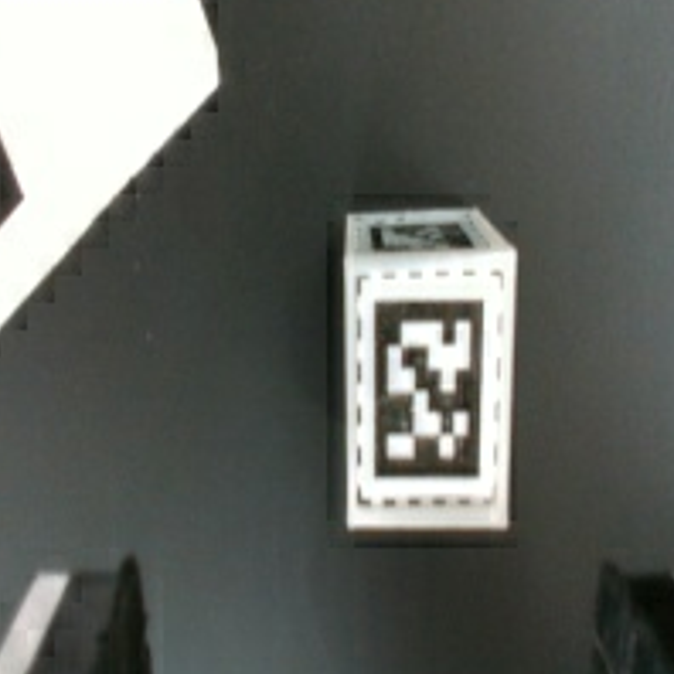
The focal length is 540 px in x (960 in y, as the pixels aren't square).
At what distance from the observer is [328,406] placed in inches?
5.23

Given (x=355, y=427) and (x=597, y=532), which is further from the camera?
(x=597, y=532)

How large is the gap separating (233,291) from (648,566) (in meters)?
0.110

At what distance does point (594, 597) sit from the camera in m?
0.138

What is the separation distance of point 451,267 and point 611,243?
0.052 metres

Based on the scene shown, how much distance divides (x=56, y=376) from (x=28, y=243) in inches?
0.76

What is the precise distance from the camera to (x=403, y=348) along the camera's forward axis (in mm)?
100

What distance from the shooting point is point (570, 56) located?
0.120m

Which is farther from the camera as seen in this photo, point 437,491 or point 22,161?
point 22,161

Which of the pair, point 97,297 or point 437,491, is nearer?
point 437,491

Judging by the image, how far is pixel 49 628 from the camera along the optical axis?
7.0 centimetres

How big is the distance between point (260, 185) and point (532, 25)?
6.4cm

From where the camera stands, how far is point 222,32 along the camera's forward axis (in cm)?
12.1

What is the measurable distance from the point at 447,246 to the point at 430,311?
0.011m

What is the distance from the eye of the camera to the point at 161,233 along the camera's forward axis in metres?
0.128

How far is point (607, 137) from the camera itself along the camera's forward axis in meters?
0.122

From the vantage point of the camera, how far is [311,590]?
140 mm

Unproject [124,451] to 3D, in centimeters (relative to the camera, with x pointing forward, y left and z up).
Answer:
(13.6, 5.4, -1.6)

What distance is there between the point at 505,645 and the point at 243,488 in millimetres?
71

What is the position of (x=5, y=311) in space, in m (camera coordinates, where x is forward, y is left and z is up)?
(0.132, 0.082, 0.004)

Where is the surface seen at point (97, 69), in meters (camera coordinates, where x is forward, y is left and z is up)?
(0.123, 0.055, 0.035)
